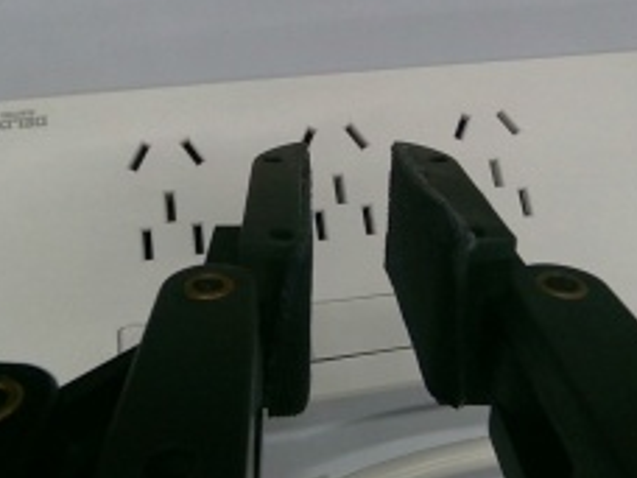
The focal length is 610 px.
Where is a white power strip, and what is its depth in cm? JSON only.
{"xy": [588, 141], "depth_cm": 17.2}
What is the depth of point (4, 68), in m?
0.188
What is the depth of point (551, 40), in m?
0.209
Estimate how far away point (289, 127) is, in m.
0.164
